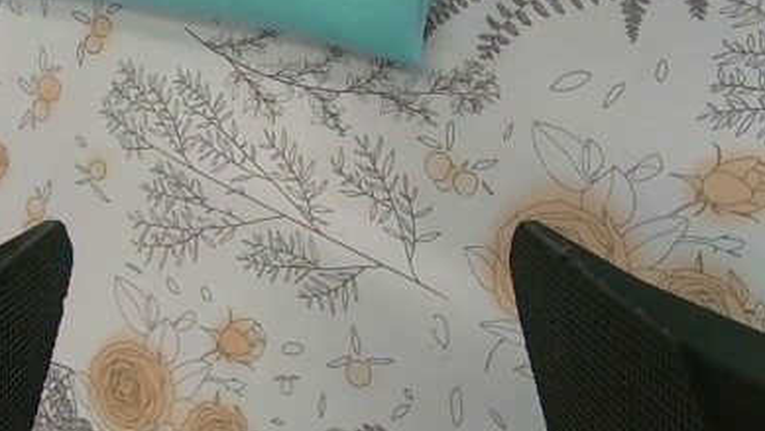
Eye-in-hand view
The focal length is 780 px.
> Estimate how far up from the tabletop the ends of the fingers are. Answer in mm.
118 millimetres
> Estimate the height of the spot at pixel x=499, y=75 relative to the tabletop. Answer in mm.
0 millimetres
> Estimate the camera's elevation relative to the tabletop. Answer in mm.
254 millimetres
